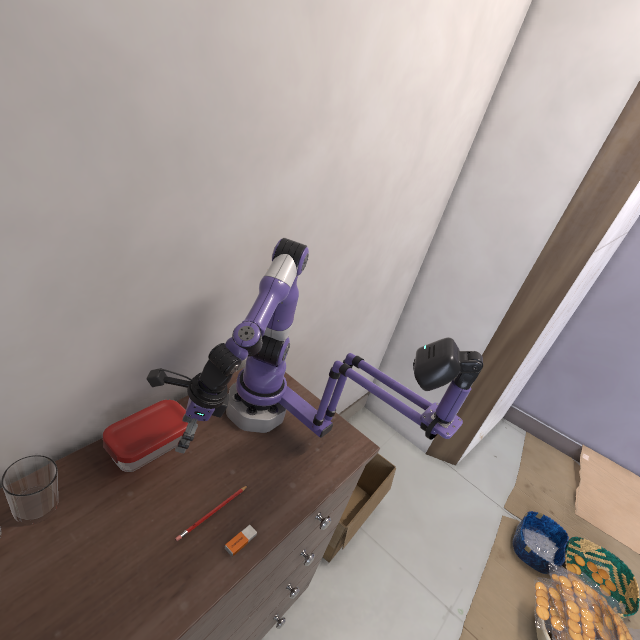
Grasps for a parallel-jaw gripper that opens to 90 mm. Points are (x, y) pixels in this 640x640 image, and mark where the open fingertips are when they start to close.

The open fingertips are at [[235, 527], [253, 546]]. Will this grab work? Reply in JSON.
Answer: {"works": true}

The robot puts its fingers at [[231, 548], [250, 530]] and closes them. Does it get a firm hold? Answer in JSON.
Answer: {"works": false, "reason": "too_narrow"}

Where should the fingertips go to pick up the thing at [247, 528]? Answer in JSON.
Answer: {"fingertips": [[232, 530], [250, 549]]}

